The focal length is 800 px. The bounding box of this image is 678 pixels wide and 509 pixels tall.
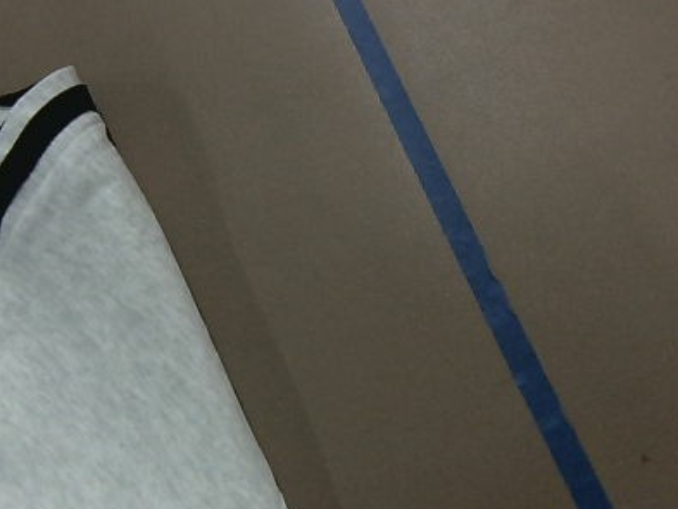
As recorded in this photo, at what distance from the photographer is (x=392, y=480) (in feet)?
0.903

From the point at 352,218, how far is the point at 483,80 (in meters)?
0.071

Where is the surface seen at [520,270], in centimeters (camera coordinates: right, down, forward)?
(6.3, 0.5, 27.9)

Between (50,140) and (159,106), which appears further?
(159,106)

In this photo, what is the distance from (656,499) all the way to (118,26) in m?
0.272

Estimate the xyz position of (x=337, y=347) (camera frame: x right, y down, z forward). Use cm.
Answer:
(-0.1, 3.3, 28.8)

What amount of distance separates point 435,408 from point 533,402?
3.3 cm

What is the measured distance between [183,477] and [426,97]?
162 mm

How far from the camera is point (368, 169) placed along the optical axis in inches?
11.72

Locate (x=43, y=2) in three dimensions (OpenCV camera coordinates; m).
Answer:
(-0.131, -0.112, 0.347)

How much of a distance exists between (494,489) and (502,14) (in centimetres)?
17.1

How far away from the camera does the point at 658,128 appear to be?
0.278 meters

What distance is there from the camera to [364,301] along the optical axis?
0.948 ft

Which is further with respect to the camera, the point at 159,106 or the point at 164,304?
the point at 159,106

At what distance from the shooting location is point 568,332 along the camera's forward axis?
0.271 meters

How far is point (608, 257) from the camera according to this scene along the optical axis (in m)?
0.273

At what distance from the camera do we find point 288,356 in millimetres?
292

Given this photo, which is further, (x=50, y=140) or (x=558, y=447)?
(x=50, y=140)

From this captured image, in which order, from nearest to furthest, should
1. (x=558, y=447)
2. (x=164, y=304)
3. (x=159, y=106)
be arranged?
(x=558, y=447) < (x=164, y=304) < (x=159, y=106)

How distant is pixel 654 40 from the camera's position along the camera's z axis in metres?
0.284

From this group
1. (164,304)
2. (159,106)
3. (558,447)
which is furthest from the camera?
(159,106)

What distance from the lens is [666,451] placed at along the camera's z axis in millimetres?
258

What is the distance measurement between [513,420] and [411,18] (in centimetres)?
15.4
